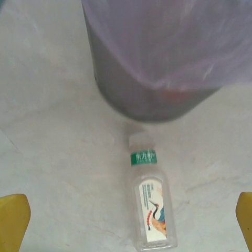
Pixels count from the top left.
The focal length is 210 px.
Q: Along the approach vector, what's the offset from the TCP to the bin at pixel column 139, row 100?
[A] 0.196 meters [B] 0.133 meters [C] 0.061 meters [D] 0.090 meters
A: A
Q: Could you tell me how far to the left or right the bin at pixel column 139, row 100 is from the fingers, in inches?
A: Right by 0.4 inches.
